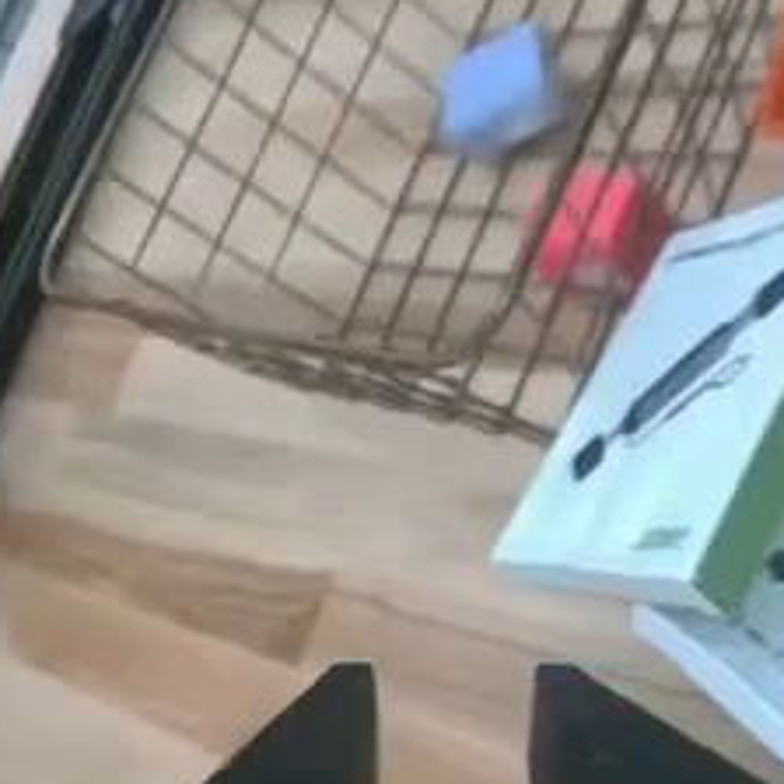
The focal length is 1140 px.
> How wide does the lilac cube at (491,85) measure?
1.9 inches.
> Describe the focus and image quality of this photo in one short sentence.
The photo is soft and somewhat blurry, with little fine detail.
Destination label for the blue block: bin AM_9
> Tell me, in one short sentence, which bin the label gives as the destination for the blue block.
The blue block should go to bin AM_9.
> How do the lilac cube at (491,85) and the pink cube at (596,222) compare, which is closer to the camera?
The pink cube.
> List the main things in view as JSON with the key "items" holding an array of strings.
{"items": ["wire basket", "blue block", "pinkish-red block", "white and green box with a picture of a dark tool", "wood-patterned surface", "dark gripper fingers", "orange object at the edge"]}
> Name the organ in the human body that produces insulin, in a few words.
The pancreas
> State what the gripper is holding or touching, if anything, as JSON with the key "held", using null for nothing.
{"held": null}
